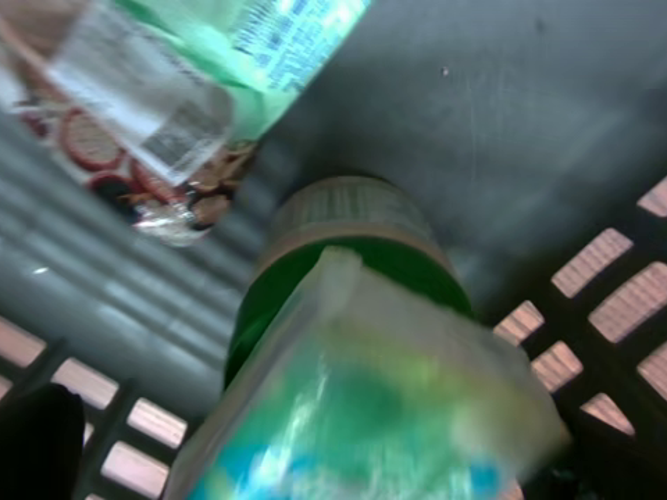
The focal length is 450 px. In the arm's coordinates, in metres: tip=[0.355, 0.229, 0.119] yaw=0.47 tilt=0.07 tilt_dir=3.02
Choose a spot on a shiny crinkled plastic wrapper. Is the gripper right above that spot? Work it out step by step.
Shiny crinkled plastic wrapper: at (386, 404)
Spot straight below the gripper: (290, 410)
Gap right in the picture: about 0.016 m
Gap up in the picture: about 0.019 m
Picture right, in the arm's axes = (cos(yaw), sin(yaw)) = (cos(0.47), sin(0.47)) = (0.892, 0.453)
Picture up, in the arm's axes = (-sin(yaw), cos(yaw)) = (-0.453, 0.892)
Move = gap right * picture right + gap up * picture up = 0.016 * (0.892, 0.453) + 0.019 * (-0.453, 0.892) = (0.006, 0.024) m
Goal = tip + move = (0.355, 0.229) + (0.006, 0.024) = (0.361, 0.253) m
Distance to move = sqrt(0.006^2 + 0.024^2) = 0.025 m
Lined up (within 0.02 m)? 0.025 >= 0.02, so no
